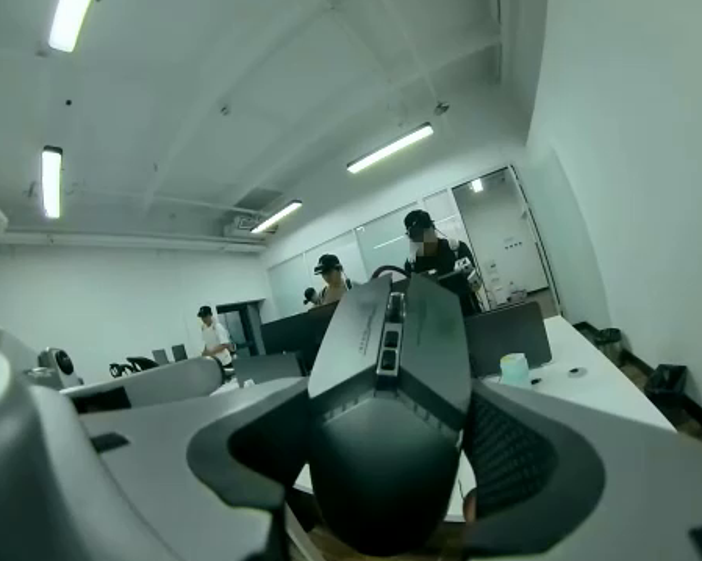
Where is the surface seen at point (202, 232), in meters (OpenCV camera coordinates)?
(-2.837, -0.874, 4.195)

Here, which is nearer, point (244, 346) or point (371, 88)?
point (371, 88)

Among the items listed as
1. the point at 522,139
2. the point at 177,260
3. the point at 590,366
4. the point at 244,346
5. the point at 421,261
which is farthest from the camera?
the point at 244,346

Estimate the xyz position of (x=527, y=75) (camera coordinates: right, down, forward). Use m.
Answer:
(1.780, -2.210, 1.535)

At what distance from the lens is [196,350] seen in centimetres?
383.2

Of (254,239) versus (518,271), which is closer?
(518,271)

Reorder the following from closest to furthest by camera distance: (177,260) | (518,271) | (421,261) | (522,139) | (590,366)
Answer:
(590,366)
(421,261)
(522,139)
(518,271)
(177,260)

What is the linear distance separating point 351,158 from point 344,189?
0.53m

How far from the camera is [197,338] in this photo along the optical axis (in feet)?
12.85

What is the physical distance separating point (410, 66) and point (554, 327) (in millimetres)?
2949

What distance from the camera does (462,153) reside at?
269.9 centimetres

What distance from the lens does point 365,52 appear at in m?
1.80

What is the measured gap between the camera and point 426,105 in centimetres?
272.9

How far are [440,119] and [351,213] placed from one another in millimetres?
1982

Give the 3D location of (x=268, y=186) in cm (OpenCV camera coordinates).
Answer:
(-151.9, -164.7, 403.2)

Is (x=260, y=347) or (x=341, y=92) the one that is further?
(x=260, y=347)

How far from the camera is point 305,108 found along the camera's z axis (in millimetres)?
2544

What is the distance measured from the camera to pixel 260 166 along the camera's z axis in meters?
3.35

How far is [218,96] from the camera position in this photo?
196.4 cm

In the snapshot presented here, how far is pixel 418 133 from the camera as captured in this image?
2.26 metres

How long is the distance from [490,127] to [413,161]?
3.897 feet

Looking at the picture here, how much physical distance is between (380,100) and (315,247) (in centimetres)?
258.3

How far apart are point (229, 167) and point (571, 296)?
5.16 meters
